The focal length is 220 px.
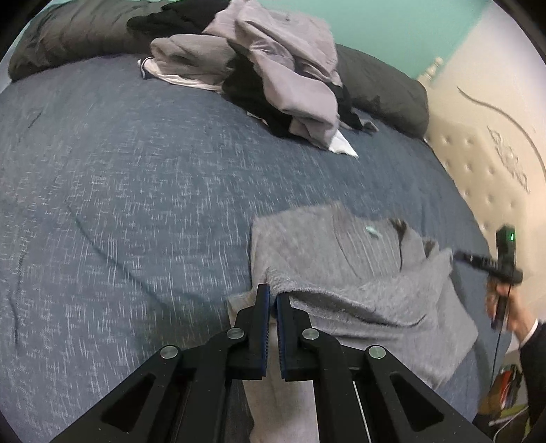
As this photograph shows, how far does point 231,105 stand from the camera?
362 millimetres

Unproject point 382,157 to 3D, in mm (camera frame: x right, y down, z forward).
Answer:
(310, -188, 541)

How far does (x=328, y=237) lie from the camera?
0.779 feet

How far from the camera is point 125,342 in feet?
0.374

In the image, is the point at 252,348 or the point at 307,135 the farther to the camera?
the point at 307,135

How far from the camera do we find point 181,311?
15.0 centimetres

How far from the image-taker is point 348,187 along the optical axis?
13.87 inches

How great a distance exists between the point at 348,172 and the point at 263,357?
1.256 ft

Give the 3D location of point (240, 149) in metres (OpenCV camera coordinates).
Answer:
(-0.046, -0.101, 0.289)

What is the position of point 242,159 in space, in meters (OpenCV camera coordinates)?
(-0.040, -0.084, 0.280)

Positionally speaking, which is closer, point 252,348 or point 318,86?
point 252,348

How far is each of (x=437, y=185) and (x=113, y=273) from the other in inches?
39.35

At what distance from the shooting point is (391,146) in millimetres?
651

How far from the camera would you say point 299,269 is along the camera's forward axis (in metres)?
0.199

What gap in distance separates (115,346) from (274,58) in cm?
42.6

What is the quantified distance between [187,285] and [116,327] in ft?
0.237

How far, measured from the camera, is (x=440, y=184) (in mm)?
713

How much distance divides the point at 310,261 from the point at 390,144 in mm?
671

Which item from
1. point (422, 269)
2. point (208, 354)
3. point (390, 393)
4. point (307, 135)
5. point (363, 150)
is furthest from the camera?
point (363, 150)

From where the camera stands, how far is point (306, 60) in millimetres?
313

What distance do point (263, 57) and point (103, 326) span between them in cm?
38.7

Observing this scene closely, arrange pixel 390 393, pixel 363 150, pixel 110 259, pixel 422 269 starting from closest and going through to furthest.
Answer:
pixel 390 393 → pixel 110 259 → pixel 422 269 → pixel 363 150

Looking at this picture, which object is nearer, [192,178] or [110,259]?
[110,259]
